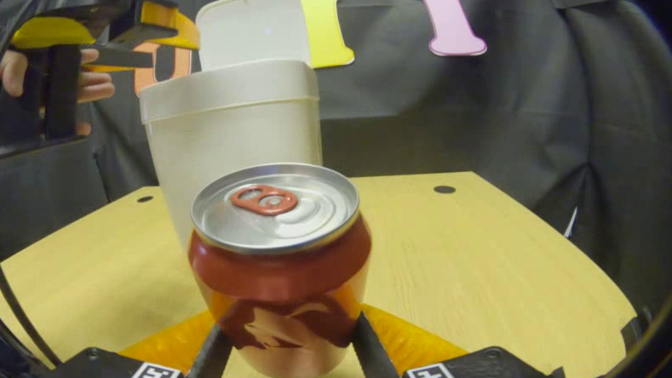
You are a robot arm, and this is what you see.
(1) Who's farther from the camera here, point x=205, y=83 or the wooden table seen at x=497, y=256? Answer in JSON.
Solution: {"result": "wooden table seen at x=497, y=256"}
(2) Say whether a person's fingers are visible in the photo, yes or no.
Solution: Yes, some fingers are visible at the upper left.
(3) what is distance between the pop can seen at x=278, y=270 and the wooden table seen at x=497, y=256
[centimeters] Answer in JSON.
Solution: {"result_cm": 38.0}
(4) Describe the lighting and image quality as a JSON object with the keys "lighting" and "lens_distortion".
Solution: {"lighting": "bright indoor light", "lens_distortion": "wide-angle fisheye curvature"}
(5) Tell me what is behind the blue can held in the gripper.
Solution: The can is red; a white bin.
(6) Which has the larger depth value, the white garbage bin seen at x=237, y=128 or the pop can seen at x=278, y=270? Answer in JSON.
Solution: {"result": "white garbage bin"}
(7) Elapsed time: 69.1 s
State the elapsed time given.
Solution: The elapsed time is 69.1 s.
